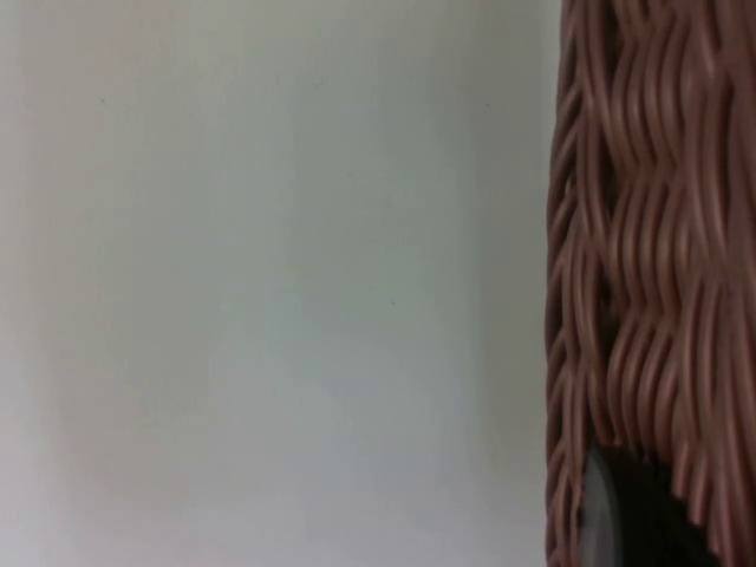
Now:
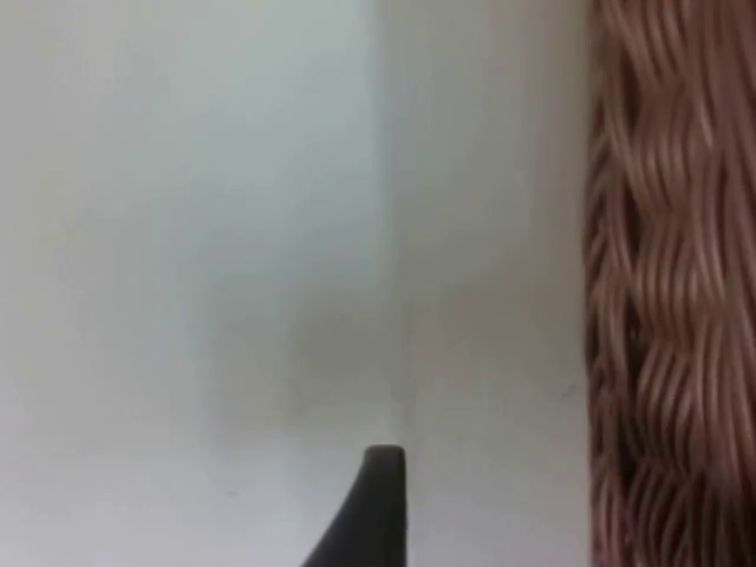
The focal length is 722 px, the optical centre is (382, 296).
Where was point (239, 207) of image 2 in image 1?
out of view
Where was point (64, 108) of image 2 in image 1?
out of view
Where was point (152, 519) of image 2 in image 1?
[58, 124]
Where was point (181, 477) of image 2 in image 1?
[74, 103]
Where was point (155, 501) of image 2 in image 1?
[59, 114]
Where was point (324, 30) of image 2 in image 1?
out of view
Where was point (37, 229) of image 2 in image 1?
out of view
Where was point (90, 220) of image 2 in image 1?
out of view
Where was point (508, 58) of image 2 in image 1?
out of view
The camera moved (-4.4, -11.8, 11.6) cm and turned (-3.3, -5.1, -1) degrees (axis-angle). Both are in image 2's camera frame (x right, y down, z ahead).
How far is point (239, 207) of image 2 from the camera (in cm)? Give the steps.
Match in image 1: out of view, so can't triangulate
Depth: about 14.0 cm
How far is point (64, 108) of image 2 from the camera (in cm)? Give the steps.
Match in image 1: out of view, so can't triangulate
Depth: about 12.8 cm
